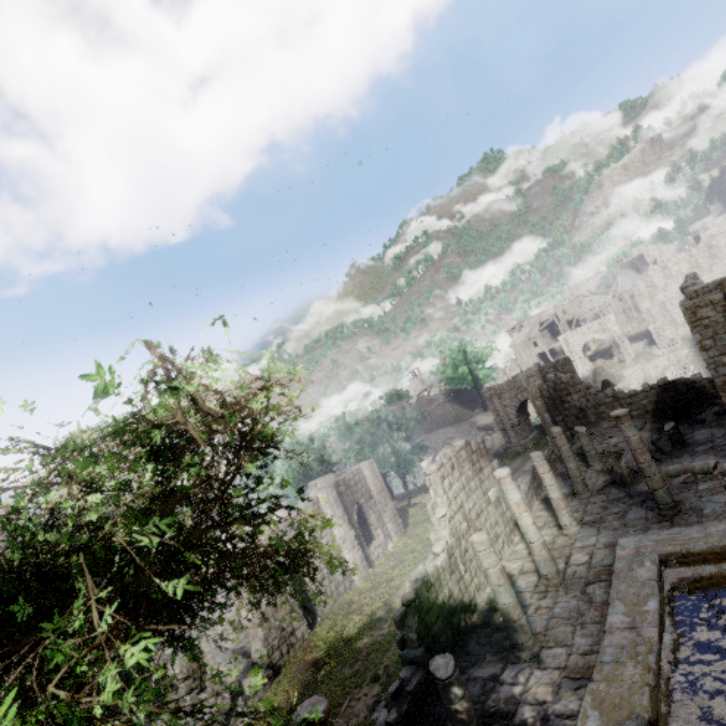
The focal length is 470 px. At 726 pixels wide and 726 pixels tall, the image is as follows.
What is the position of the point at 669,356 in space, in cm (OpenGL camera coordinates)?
(3680, 70, -5686)

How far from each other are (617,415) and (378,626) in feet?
47.2

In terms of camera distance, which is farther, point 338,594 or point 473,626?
point 338,594

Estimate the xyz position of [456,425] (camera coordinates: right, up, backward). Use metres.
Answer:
(15.81, -10.73, -79.89)

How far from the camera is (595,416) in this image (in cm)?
2901

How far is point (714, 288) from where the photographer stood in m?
17.0

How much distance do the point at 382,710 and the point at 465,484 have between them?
340 inches

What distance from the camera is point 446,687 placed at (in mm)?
10091

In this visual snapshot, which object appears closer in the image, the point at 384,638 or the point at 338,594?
the point at 384,638

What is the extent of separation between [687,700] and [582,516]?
1006 centimetres

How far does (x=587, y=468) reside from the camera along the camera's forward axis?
82.7ft

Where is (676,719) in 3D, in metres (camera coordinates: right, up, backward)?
(6.36, -7.24, -9.58)

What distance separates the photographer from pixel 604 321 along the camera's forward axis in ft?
210

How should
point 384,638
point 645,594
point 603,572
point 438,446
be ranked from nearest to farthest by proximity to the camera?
point 645,594
point 603,572
point 384,638
point 438,446

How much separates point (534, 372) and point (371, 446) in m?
15.5

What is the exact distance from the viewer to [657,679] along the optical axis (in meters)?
10.2

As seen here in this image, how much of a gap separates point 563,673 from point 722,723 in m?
3.34

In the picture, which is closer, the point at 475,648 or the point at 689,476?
the point at 475,648

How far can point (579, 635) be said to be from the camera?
41.9 ft

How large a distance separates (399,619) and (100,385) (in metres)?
14.3

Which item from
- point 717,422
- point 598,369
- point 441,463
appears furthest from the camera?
point 598,369

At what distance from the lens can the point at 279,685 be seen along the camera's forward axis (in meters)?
20.5

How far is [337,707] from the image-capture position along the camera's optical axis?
57.4ft
